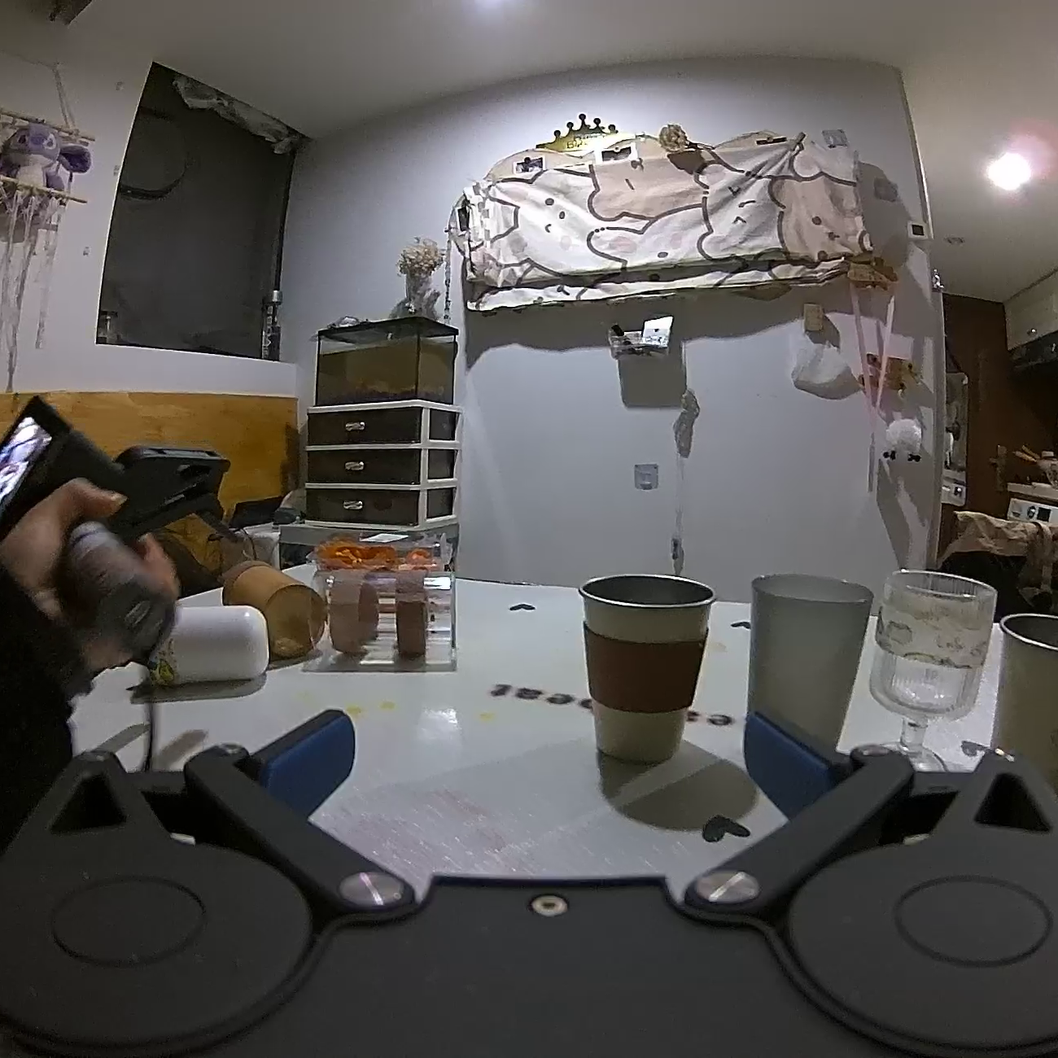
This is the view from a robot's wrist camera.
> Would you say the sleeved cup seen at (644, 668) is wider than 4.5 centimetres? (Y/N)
Y.
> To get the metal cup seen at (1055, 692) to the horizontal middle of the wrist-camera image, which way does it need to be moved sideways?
Left.
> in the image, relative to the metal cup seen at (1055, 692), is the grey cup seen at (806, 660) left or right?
Left.
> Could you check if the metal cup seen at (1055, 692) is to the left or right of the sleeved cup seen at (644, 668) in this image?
Right.
